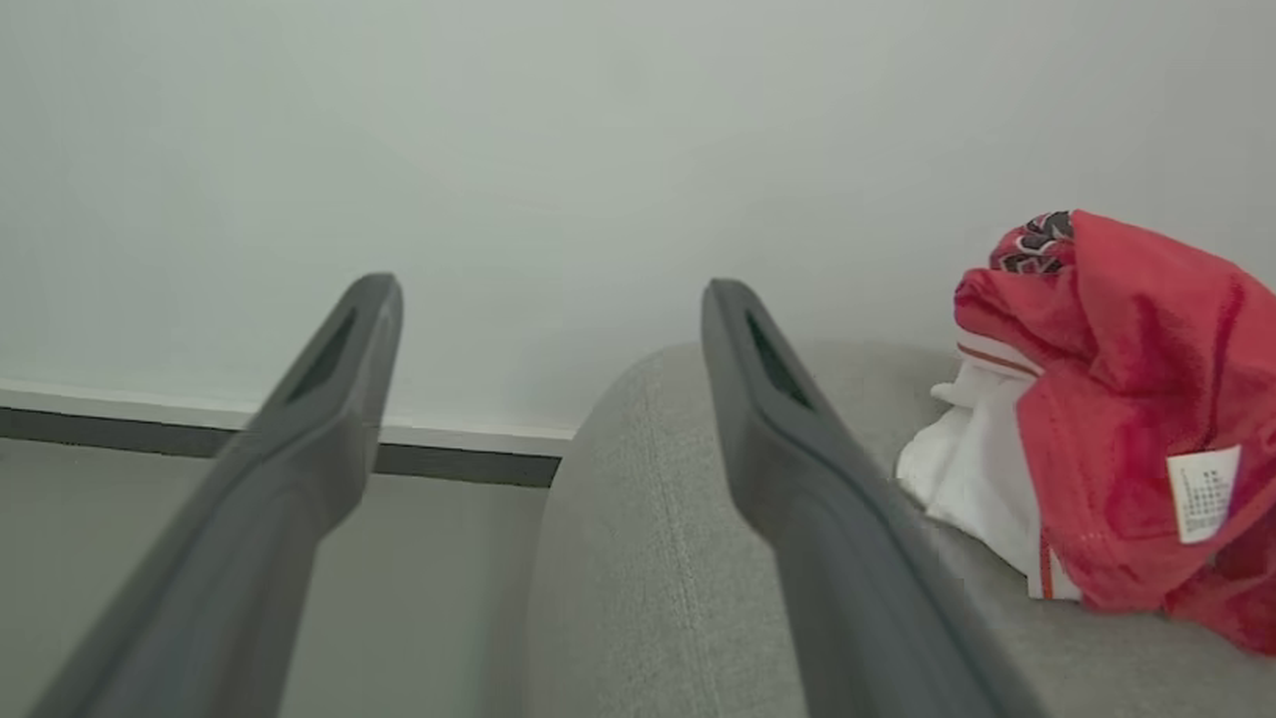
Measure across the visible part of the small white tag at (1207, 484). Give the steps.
True size ≈ 2.4 cm
Edge pixels: (1202, 451), (1215, 532)
Apparent size = √((1215 − 1202)² + (532 − 451)²) = 82 px
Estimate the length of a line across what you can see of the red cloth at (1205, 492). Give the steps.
True size ≈ 16.2 cm
Edge pixels: (1085, 212), (1274, 653)
Apparent size = √((1274 − 1085)² + (653 − 212)²) = 480 px
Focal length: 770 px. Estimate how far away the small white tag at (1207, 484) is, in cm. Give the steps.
Distance = focal length × true size ÷ apparent size = 770 × 2.4 ÷ 82 = 22.5 cm
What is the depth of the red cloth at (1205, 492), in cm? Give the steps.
Distance = focal length × true size ÷ apparent size = 770 × 16.2 ÷ 480 = 26.0 cm
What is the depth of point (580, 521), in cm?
39.8
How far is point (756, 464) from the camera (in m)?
0.083
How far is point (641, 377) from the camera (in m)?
0.442
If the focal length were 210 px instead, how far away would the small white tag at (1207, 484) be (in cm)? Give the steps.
Distance = focal length × true size ÷ apparent size = 210 × 2.4 ÷ 82 = 6.1 cm
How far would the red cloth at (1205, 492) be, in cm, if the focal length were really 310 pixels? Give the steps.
Distance = focal length × true size ÷ apparent size = 310 × 16.2 ÷ 480 = 10.5 cm
